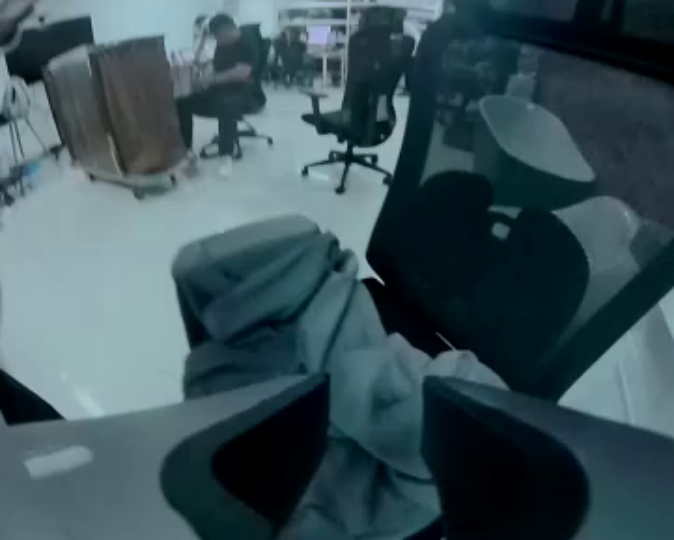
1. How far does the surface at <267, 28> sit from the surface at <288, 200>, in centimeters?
354.4
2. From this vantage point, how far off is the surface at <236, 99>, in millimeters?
2426
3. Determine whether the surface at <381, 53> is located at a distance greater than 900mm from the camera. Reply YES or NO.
YES
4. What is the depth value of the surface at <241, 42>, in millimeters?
2210
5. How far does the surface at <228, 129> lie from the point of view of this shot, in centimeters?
259.7
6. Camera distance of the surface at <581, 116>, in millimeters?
252
